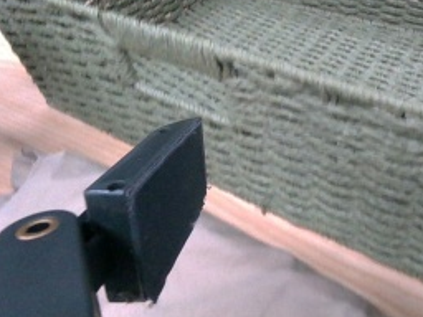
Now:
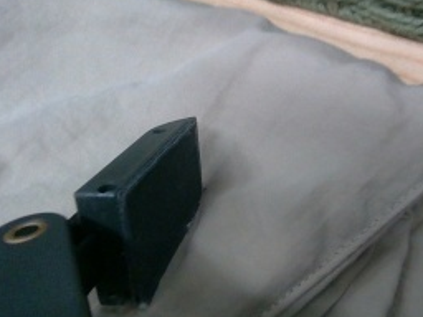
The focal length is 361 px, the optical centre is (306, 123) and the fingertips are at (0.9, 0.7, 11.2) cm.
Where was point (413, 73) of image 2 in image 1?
[385, 293]
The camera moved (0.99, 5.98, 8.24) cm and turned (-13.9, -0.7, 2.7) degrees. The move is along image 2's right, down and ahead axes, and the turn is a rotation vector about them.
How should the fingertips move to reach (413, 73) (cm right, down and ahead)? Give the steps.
Same point in image 1: (385, 293)
Lens distortion: small
Corrected for the turn = (385, 293) rotated by (13.9, 0.7, -2.7) degrees = (389, 192)
Shift in y = 192 - 73 = 119 px
Pixels from centre = 192 - 123 = 69 px
Depth = (focal length · move down - pixels from centre · move ahead) / shift = (361 · 5.98 - 69 · 8.24) / 119 = (2158.78 - 568.56) / 119 = 1590.22 / 119 = 13.4 cm
Right of the camera = (x - centre x) · depth / focal length = (413 - 306) · 13.4 / 361 = 4.0 cm
Down from the camera = (y - centre y) · depth / focal length = (73 - 123) · 13.4 / 361 = -1.9 cm
From the fingertips = (right, down, depth) - fingertips = (4.0, -1.9, 13.4) - (0.9, 0.7, 11.2) = (3.1, -2.6, 2.2) cm
Between the fingers? no
